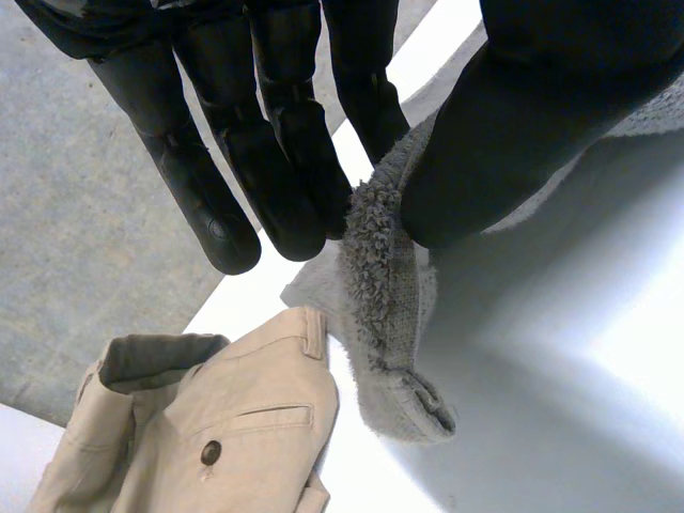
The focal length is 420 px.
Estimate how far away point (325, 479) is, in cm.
25.9
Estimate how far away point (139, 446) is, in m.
0.309
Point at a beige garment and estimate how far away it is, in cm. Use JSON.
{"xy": [188, 422], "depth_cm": 30.5}
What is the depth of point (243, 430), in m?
0.274
